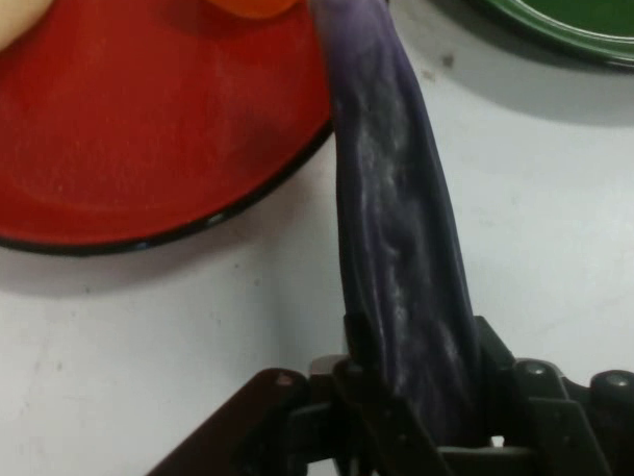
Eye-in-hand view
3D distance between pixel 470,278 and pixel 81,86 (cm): 20
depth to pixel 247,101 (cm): 29
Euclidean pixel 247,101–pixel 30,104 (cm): 10
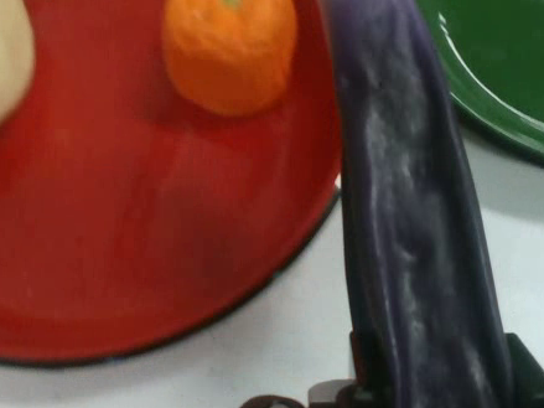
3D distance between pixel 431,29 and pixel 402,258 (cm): 22
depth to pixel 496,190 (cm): 33
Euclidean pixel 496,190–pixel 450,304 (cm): 18
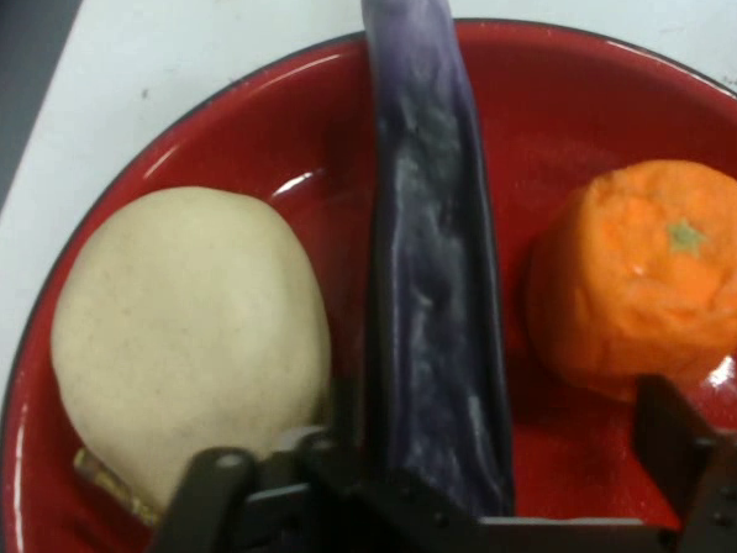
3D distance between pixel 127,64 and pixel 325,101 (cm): 9
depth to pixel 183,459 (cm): 17
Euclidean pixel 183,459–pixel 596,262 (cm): 11
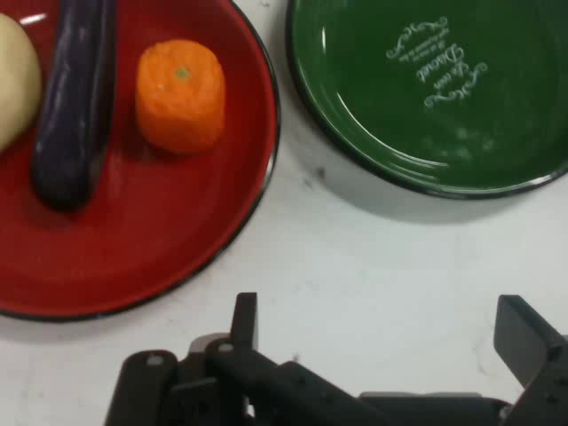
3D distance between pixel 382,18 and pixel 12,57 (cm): 24
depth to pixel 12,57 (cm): 32
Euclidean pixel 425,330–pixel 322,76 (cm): 18
